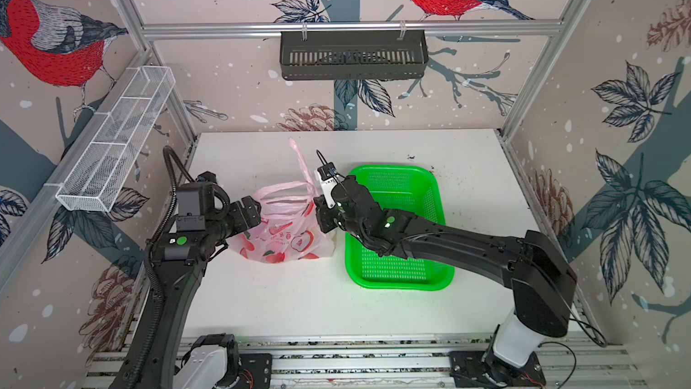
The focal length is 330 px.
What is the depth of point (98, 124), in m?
0.766
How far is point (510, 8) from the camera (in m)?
0.950
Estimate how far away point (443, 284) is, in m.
0.791
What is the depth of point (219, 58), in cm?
105.7
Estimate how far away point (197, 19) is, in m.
0.952
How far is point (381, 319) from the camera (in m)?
0.831
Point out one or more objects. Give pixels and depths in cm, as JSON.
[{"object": "white wire mesh shelf", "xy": [115, 136], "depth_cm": 81.0}]
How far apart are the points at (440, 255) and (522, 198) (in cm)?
67.1
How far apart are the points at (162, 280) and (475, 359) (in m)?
0.693
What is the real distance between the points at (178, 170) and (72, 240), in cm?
50.9
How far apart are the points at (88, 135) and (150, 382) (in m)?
0.568
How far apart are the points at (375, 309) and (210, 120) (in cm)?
87.3
